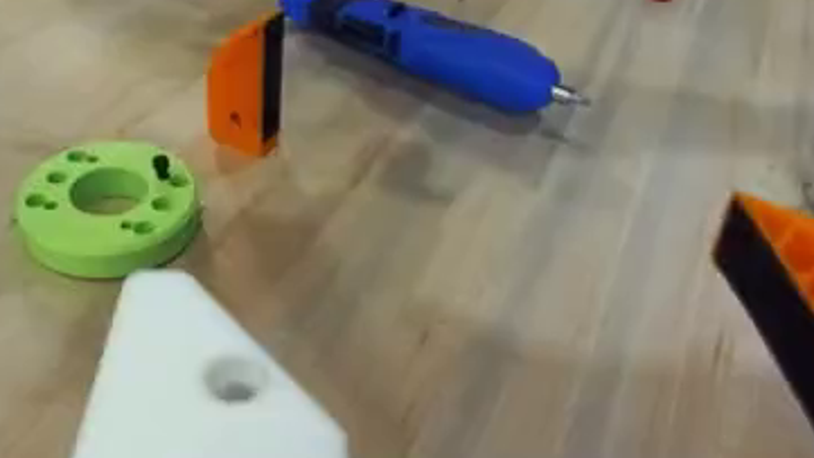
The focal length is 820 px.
A gripper closing on the lime green disc at 109,208 needs an opening of about nine centimetres.
Measured from the camera, the lime green disc at 109,208 is forty-three centimetres away.
The blue screwdriver lies at roughly fifty-two centimetres from the camera.
